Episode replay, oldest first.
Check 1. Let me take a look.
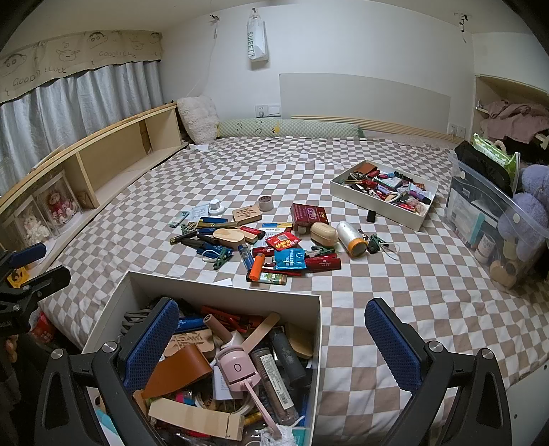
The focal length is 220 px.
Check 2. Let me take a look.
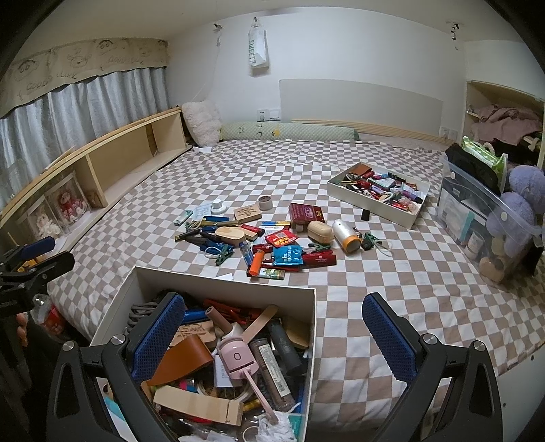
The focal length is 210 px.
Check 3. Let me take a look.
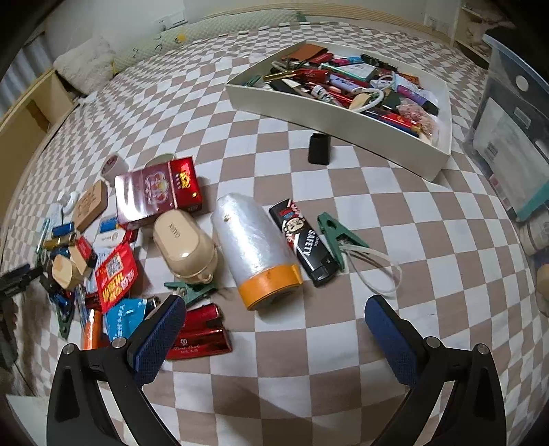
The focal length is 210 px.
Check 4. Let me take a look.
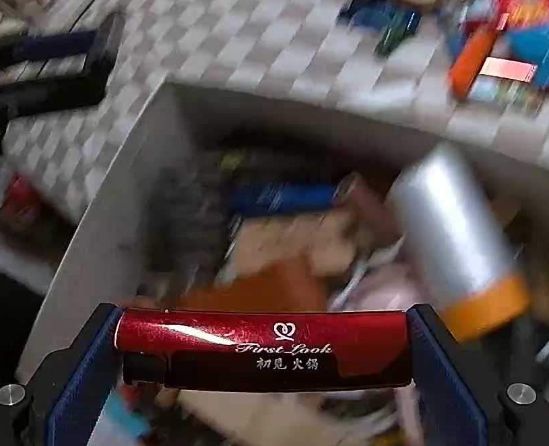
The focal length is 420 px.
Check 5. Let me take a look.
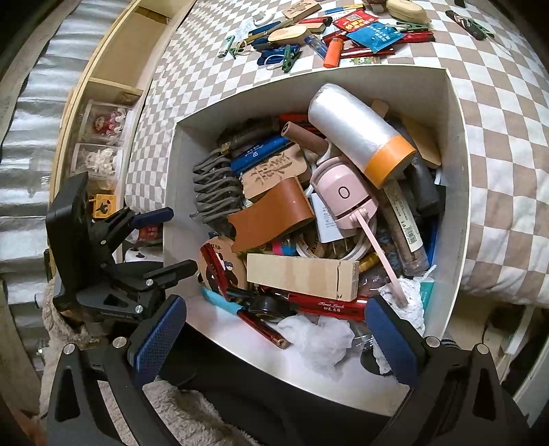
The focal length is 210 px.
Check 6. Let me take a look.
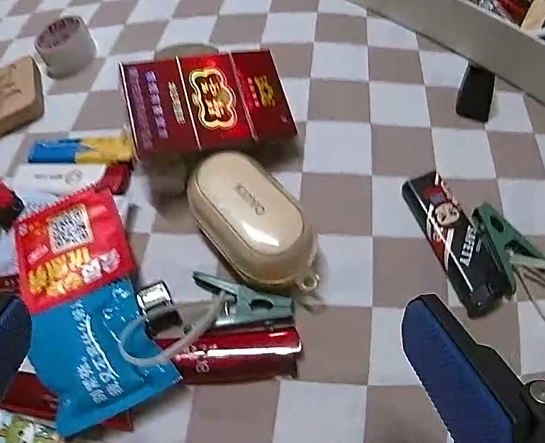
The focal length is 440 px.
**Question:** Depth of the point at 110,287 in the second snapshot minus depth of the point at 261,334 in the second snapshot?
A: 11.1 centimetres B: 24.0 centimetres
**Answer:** A

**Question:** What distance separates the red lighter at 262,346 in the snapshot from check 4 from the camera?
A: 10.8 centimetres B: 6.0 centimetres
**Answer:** A

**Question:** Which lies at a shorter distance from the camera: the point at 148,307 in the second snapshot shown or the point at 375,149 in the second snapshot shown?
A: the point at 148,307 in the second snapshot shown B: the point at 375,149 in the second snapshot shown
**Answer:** A

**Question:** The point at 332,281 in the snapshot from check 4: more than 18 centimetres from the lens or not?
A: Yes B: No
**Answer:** A

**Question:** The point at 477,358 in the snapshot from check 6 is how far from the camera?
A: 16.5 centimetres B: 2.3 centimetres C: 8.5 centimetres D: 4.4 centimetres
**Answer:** C

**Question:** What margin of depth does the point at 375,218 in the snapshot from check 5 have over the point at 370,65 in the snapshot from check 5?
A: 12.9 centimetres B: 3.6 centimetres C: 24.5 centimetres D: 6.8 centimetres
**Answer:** D

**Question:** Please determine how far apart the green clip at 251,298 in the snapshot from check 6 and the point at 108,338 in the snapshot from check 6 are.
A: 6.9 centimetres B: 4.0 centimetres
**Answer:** A

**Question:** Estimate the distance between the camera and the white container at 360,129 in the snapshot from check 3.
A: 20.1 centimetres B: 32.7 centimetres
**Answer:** A

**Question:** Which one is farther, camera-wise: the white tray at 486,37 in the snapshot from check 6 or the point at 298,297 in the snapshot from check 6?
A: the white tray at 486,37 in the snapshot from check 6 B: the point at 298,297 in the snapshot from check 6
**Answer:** A

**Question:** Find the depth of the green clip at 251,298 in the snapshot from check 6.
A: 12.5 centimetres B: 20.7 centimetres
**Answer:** B

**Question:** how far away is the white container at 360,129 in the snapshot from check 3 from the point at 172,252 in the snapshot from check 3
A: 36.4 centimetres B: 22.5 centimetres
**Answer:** B

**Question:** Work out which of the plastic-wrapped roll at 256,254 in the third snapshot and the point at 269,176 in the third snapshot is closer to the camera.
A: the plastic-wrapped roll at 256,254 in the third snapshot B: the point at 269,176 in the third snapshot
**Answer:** A

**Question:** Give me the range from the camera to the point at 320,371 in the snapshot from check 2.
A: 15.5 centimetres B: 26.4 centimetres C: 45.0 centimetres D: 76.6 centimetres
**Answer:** B

